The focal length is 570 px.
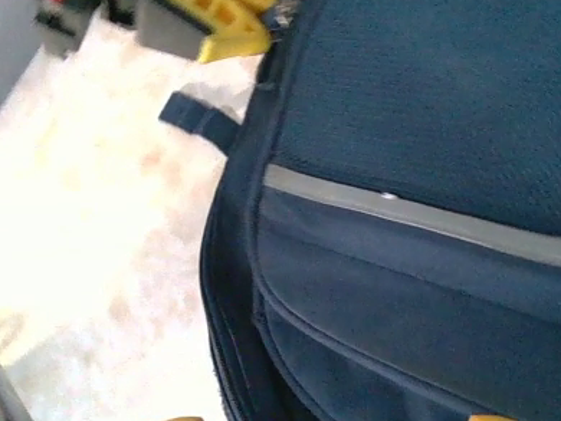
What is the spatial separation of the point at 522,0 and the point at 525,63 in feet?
0.080

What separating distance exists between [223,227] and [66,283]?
208 millimetres

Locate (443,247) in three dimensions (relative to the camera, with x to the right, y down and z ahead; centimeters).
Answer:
(5.5, 1.3, 18.6)

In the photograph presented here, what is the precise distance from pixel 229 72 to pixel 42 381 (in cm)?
25.3

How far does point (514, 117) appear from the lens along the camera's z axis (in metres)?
0.186

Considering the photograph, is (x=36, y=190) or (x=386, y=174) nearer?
(x=386, y=174)

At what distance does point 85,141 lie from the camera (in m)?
0.490

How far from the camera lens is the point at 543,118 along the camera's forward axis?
0.585 ft

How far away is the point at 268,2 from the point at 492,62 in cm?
13.8

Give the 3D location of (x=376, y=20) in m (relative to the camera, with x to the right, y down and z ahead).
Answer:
(0.040, -0.079, 0.235)

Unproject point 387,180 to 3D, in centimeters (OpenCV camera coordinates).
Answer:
(4.0, -1.1, 21.0)

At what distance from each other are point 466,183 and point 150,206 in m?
0.265

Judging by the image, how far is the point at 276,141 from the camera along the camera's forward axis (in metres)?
0.255

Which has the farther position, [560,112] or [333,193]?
[333,193]

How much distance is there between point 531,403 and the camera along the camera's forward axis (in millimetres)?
153

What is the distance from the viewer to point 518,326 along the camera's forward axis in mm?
164

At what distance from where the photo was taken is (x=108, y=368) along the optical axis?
0.369m

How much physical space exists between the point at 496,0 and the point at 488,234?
0.288 feet

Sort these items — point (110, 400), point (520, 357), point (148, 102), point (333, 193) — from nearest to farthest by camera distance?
point (520, 357) → point (333, 193) → point (110, 400) → point (148, 102)

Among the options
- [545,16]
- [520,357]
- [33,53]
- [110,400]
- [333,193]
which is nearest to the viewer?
[520,357]

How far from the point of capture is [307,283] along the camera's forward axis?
0.216 meters

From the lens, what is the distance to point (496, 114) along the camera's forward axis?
0.622 feet

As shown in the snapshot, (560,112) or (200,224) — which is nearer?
(560,112)
